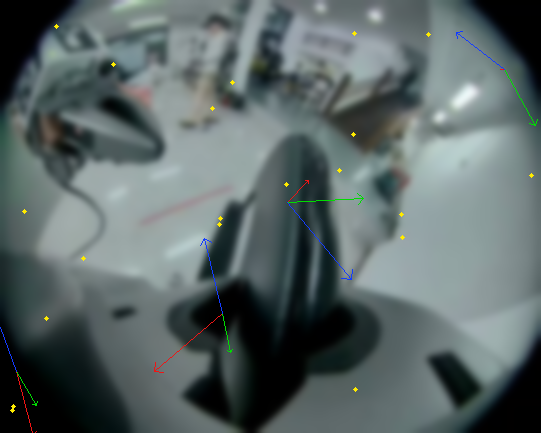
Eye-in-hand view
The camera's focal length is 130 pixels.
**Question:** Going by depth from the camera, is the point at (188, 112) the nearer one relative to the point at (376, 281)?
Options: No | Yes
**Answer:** No

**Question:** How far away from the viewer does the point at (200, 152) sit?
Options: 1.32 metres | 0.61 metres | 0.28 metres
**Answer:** 1.32 metres

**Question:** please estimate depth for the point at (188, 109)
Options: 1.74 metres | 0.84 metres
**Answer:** 1.74 metres

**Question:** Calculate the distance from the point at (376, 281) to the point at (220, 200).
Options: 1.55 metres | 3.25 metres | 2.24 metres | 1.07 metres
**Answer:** 1.55 metres

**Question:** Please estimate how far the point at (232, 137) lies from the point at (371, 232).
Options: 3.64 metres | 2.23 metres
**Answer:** 2.23 metres

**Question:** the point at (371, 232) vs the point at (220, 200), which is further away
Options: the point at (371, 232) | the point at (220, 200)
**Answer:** the point at (371, 232)

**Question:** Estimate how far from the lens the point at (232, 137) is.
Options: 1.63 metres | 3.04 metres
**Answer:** 1.63 metres

